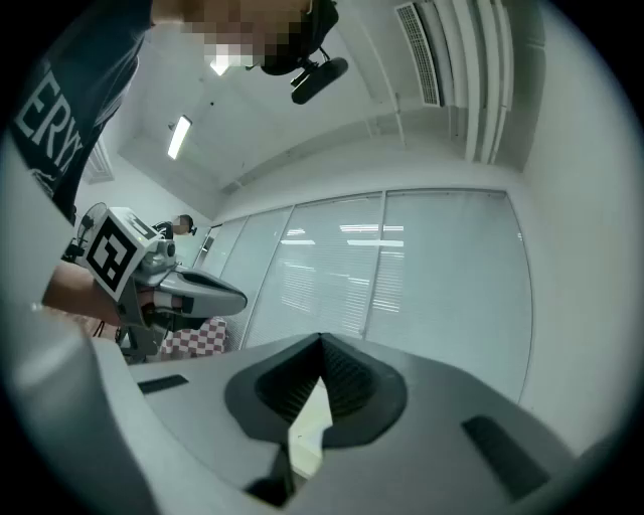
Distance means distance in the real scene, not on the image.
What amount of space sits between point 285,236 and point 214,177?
111.80 inches

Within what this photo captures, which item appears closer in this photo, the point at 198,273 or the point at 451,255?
the point at 198,273

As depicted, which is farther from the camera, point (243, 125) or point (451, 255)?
point (243, 125)

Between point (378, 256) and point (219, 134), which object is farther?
point (219, 134)

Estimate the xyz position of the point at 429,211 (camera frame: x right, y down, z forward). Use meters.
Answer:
(0.794, -0.334, 0.985)

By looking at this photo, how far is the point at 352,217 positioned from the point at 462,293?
3.215ft

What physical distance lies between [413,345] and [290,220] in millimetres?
1573

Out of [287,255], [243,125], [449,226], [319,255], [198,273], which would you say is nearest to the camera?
[198,273]

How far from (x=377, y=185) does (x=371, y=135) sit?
923 mm

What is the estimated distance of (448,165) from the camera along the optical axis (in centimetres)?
100.8

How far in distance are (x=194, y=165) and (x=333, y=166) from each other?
125.23 inches

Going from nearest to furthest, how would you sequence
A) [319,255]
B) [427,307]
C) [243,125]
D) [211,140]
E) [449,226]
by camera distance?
[427,307]
[449,226]
[319,255]
[243,125]
[211,140]

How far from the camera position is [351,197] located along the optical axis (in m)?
1.375

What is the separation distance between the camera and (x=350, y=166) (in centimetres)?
156.4

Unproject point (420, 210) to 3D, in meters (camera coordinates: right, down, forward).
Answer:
(0.738, -0.348, 1.024)

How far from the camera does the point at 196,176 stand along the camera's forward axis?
2562mm

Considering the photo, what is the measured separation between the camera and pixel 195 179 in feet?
8.407

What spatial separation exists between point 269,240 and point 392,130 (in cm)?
201.8

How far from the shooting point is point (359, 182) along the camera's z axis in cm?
139.7

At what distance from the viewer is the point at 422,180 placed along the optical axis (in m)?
1.085

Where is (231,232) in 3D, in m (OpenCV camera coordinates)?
(-1.520, -0.389, 2.300)

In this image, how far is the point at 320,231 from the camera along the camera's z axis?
1.384 m

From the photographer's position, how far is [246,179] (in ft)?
9.283
